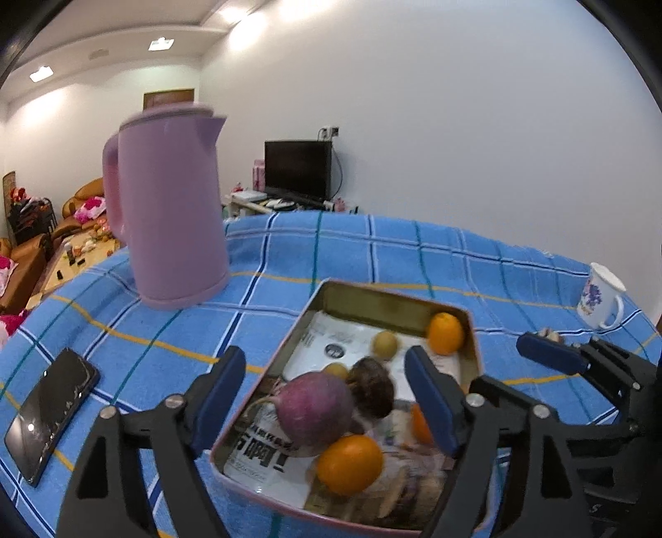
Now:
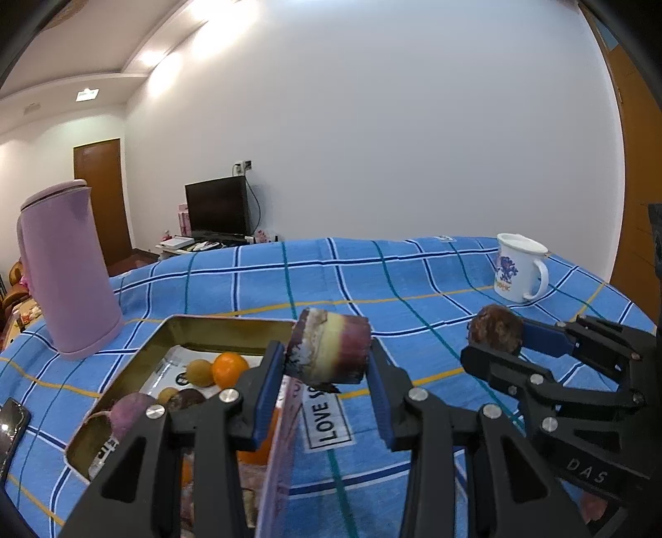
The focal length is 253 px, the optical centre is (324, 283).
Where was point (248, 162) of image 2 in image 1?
[336, 128]
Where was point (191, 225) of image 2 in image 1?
[266, 181]
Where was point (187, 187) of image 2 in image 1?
[267, 144]
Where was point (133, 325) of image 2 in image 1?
[248, 279]
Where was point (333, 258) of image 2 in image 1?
[461, 248]
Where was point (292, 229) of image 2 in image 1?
[373, 202]
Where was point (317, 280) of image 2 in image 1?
[447, 267]
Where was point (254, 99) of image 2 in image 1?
[347, 68]
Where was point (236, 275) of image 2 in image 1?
[372, 245]
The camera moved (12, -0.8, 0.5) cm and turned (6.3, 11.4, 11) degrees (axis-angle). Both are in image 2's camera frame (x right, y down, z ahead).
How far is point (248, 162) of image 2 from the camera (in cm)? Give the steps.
Same point in image 1: (336, 128)
Lens distortion: too large to triangulate
Depth ≈ 164.5 cm
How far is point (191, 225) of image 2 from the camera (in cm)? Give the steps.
Same point in image 1: (266, 181)
Lens distortion: too large to triangulate
Depth ≈ 201.2 cm
